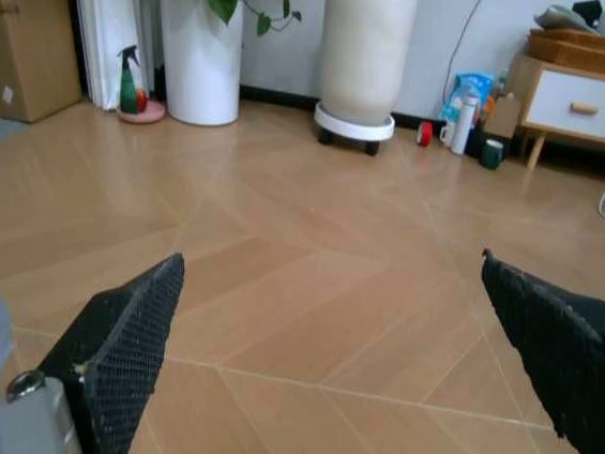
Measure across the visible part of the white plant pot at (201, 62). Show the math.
True size ~ 34.6 cm
Edge pixels: (165, 62), (240, 62)
Size in the image = 240 - 165 = 75 px
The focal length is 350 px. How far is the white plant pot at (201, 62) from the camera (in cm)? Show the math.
Distance from the camera = focal length * true size / size in the image = 350 * 34.6 / 75 = 161.5 cm
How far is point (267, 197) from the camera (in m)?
1.240
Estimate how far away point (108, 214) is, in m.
1.032
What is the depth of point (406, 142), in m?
1.906
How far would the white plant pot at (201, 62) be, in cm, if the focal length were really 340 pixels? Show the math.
Distance from the camera = focal length * true size / size in the image = 340 * 34.6 / 75 = 156.9 cm
